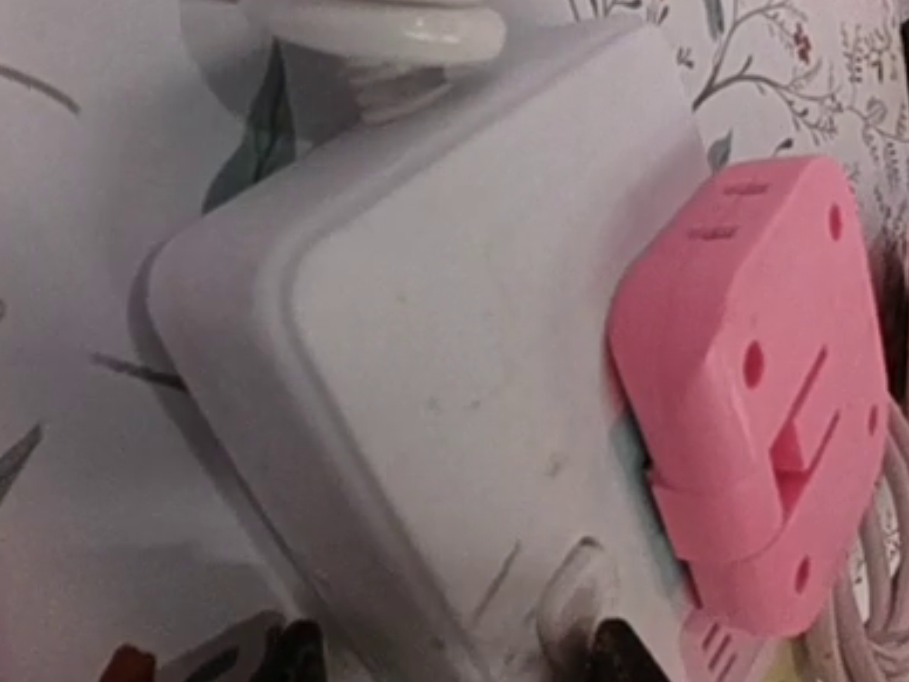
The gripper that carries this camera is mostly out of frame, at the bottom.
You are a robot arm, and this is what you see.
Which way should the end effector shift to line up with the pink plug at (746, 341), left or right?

Right.

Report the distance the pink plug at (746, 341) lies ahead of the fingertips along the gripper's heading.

1.5cm.

